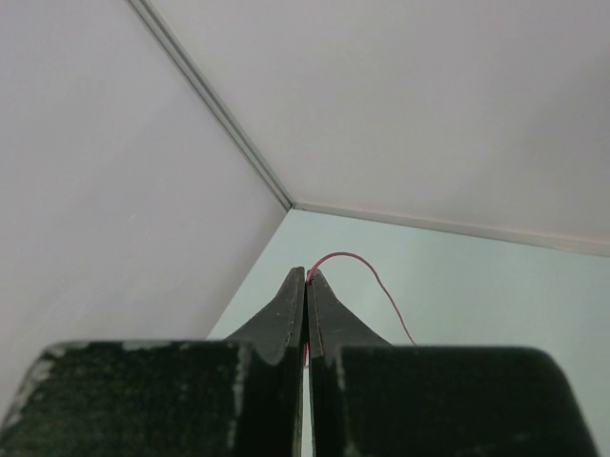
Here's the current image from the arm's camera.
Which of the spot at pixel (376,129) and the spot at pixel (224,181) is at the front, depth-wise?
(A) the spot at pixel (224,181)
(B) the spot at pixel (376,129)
(B) the spot at pixel (376,129)
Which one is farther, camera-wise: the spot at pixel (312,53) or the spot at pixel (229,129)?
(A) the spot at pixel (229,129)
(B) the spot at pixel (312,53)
(A) the spot at pixel (229,129)
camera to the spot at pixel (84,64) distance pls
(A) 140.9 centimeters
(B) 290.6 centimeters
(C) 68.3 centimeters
(C) 68.3 centimeters
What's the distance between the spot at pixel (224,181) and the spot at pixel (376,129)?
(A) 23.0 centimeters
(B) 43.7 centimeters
(B) 43.7 centimeters
